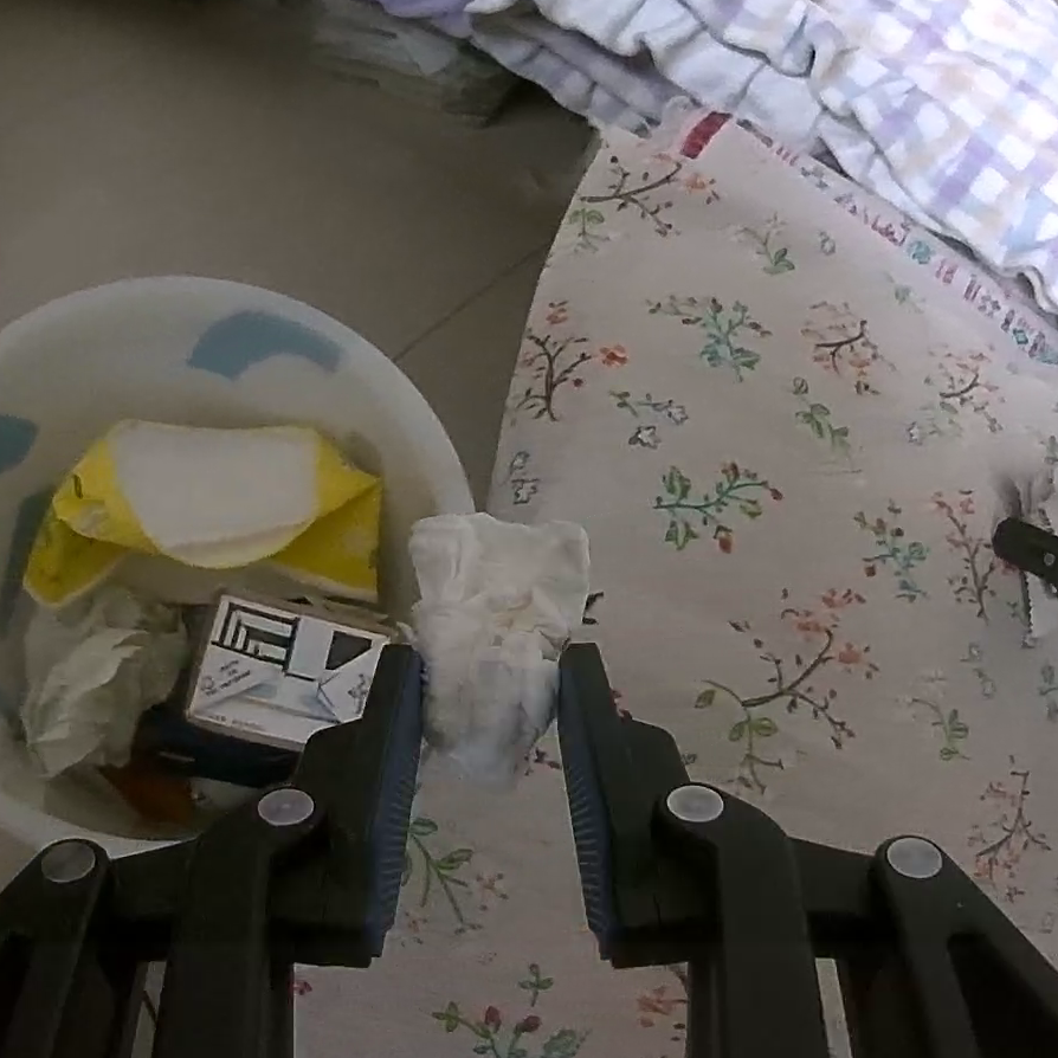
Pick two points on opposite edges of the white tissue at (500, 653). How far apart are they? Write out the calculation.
Physical span ~ 4.3 cm
Edges: (500, 521), (500, 786)
Apparent span = 786 - 521 = 265 px
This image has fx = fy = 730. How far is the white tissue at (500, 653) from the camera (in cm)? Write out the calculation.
Distance = focal length * physical span / apparent span = 730 * 4.3 / 265 = 11.8 cm
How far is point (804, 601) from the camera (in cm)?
22.2
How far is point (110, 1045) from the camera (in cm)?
4.5
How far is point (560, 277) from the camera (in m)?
0.282
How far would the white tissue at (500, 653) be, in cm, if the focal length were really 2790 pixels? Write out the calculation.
Distance = focal length * physical span / apparent span = 2790 * 4.3 / 265 = 45.3 cm
